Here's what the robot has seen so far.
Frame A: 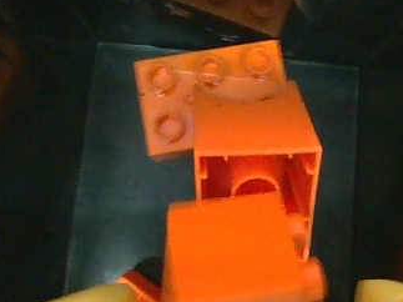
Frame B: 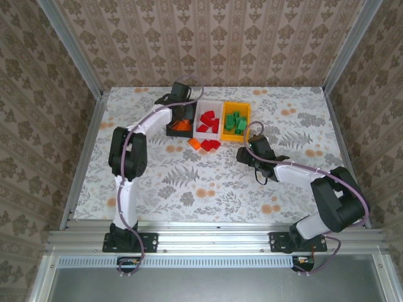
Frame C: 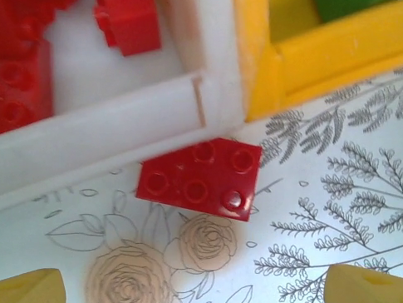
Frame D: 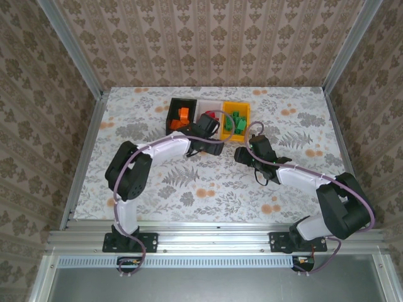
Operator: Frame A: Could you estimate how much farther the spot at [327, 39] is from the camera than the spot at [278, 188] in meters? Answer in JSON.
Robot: {"answer_m": 0.026}
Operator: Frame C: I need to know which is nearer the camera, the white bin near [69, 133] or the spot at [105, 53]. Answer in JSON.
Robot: {"answer": "white bin near [69, 133]"}
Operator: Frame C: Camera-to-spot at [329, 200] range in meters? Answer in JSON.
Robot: {"answer_m": 0.154}
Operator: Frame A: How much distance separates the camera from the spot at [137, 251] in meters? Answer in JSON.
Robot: {"answer_m": 0.172}
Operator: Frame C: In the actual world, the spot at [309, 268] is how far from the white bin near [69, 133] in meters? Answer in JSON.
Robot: {"answer_m": 0.119}
